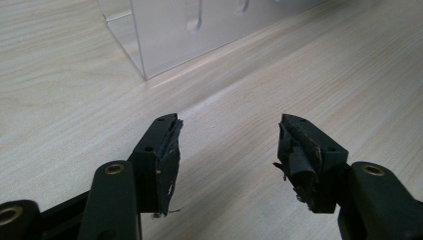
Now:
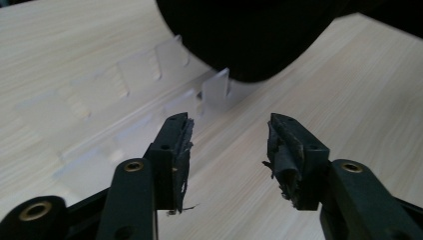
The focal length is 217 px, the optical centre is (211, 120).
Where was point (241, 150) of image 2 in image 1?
[308, 59]
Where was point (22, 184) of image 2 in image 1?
[59, 44]
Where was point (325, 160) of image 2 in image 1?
on the gripper
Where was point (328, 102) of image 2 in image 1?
[411, 30]
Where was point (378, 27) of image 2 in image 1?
out of view
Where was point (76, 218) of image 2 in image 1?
on the gripper
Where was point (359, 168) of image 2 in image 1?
on the gripper
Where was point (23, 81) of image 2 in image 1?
out of view
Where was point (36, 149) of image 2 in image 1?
[73, 13]
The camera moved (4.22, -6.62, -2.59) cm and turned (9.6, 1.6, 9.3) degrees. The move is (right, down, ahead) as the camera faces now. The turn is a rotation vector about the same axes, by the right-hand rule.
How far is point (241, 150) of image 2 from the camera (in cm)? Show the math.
In image 1: (308, 59)
Lens distortion: small
With the camera's turn undone = (308, 59) rotated by (-9.6, -1.6, -9.3) degrees = (290, 84)
Shift in y = 84 - 150 = -66 px
Pixels from centre = 84 - 120 = -36 px
Depth = (focal length · move down - pixels from centre · move ahead) / shift = (217 · (-6.62) - (-36) · (-2.59)) / (-66) = (-1436.54 - 93.24) / (-66) = -1529.78 / (-66) = 23.2 cm
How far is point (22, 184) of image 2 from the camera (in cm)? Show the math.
In image 1: (59, 44)
Lens distortion: small
With the camera's turn undone = (59, 44) rotated by (-9.6, -1.6, -9.3) degrees = (48, 107)
Shift in y = 107 - 184 = -77 px
Pixels from centre = 107 - 120 = -13 px
Depth = (focal length · move down - pixels from centre · move ahead) / shift = (217 · (-6.62) - (-13) · (-2.59)) / (-77) = (-1436.54 - 33.67) / (-77) = -1470.21 / (-77) = 19.1 cm
